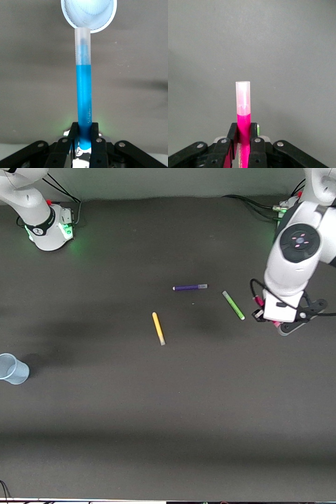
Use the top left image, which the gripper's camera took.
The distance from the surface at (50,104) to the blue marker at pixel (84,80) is 45.7 cm.
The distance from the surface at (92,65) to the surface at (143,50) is 14.8 cm.
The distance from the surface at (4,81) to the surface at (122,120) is 49.5 cm.
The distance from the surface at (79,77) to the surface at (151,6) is 27.6 cm.
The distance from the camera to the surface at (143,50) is 36.4 cm.
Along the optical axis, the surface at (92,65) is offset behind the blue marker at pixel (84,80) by 27.9 cm.
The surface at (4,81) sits 49.7 cm from the camera.
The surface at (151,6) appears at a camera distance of 29.2 cm.
